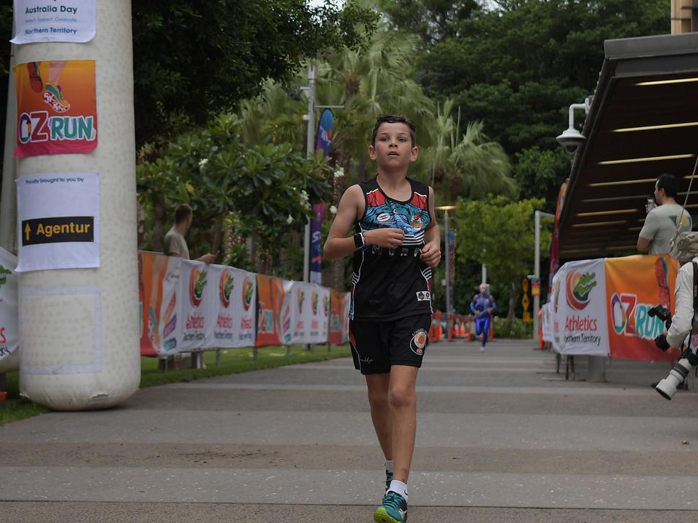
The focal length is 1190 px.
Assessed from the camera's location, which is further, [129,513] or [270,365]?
[270,365]

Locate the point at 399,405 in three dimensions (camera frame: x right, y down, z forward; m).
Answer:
(0.23, 0.64, 5.28)

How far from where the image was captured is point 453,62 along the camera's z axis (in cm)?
6110

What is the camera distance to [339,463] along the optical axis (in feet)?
22.8

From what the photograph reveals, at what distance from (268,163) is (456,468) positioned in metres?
15.7

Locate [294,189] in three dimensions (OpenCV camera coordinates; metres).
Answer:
(-1.01, -1.32, 21.93)

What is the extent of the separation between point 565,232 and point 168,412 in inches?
755

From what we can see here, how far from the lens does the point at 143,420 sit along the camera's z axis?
9347 mm

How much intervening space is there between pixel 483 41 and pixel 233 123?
40019mm

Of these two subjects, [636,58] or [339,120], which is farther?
[339,120]

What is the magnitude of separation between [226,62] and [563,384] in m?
5.50

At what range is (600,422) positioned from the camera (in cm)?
942

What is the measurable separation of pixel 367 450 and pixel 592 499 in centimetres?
210

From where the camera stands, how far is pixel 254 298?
1888cm

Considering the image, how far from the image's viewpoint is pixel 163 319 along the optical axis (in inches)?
542

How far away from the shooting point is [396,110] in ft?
120

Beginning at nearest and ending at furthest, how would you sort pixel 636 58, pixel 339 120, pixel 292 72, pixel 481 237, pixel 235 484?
pixel 235 484 < pixel 636 58 < pixel 292 72 < pixel 339 120 < pixel 481 237

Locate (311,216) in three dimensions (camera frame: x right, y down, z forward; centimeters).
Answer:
(-72, -86, 2292)

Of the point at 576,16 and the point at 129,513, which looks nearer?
the point at 129,513

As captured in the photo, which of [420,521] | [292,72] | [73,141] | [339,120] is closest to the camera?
[420,521]

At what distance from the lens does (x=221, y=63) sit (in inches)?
546

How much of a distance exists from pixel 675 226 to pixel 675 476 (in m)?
6.02

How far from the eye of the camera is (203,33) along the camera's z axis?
520 inches
